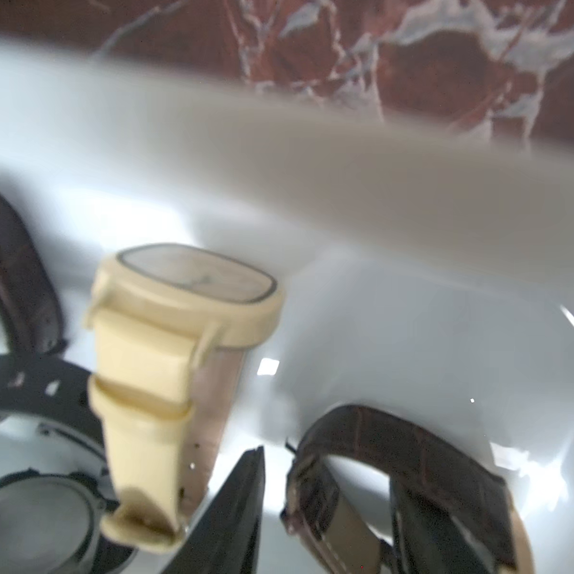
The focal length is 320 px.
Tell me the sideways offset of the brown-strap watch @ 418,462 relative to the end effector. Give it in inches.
Just about 0.9 in to the right.
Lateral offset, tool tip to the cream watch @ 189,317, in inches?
0.9 in to the left, approximately.
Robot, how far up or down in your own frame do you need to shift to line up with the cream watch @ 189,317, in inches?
A correction of 2.3 in up.
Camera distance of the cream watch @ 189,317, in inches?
I'd estimate 2.1 in.
